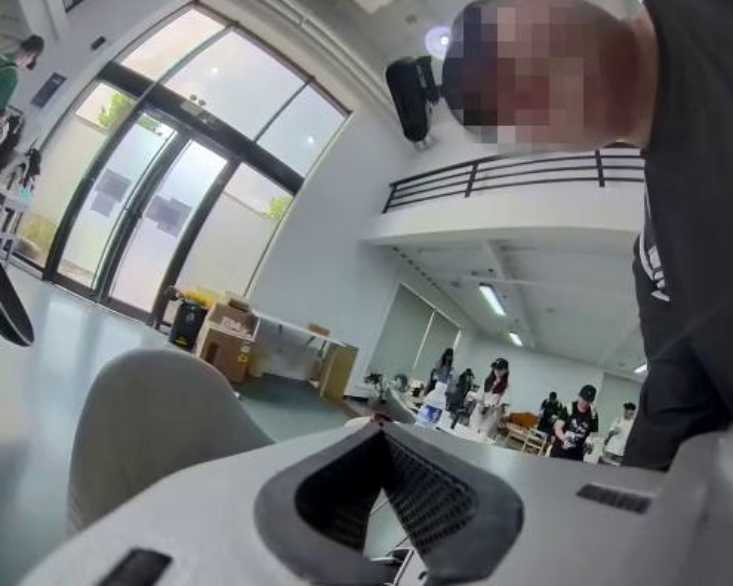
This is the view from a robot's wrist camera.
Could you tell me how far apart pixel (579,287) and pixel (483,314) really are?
Approximately 10.3 feet.
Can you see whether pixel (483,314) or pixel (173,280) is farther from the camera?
Pixel (483,314) sits farther back.
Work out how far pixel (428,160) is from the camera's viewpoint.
Roughly 12.0 feet.
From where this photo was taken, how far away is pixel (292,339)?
It's roughly 9.2 feet from the lens.
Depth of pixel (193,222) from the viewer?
About 7.6 feet.
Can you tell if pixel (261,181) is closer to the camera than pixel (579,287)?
Nope
